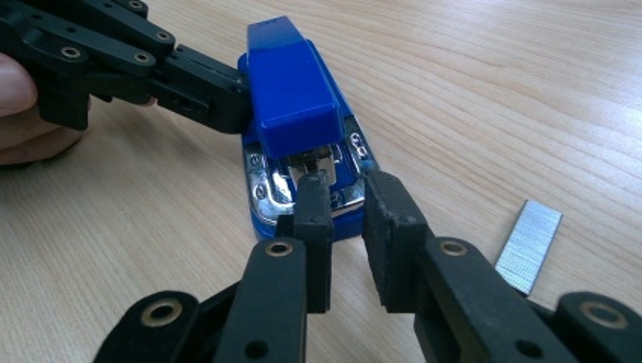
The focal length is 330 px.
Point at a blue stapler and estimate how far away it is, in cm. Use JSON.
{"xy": [303, 138], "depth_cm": 8.2}
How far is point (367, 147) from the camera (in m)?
0.135
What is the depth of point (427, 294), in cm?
6.7
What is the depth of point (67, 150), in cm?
18.6
